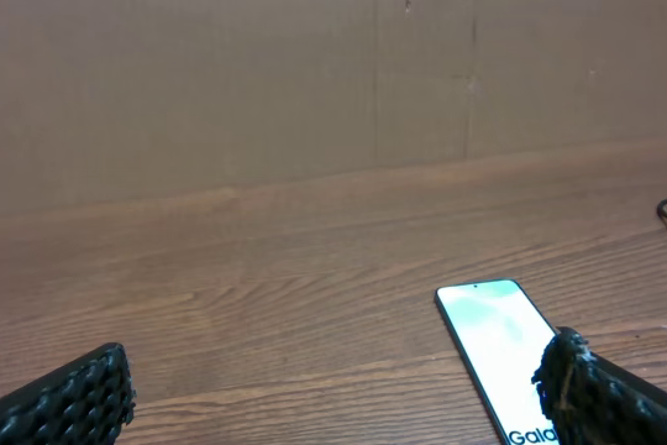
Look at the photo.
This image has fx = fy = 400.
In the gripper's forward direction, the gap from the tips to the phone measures 7.0 inches.
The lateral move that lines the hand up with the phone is 5.4 inches right.
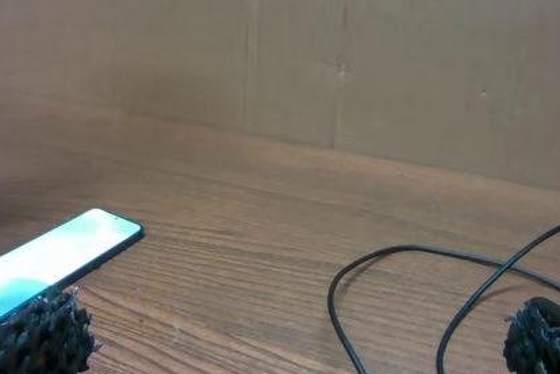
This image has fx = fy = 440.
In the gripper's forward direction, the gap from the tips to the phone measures 9.4 inches.
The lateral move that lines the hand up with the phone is 9.1 inches left.
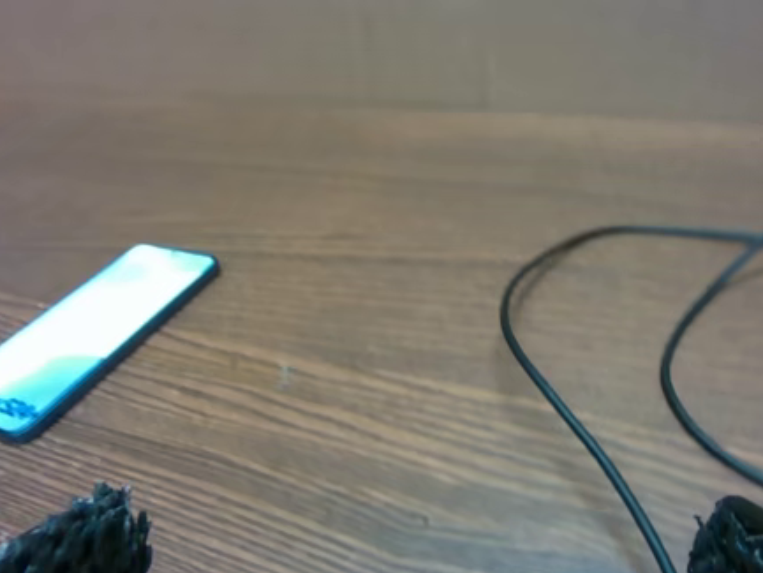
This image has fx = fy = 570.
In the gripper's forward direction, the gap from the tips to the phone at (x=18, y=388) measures 7.3 inches.
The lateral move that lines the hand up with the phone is 8.8 inches left.
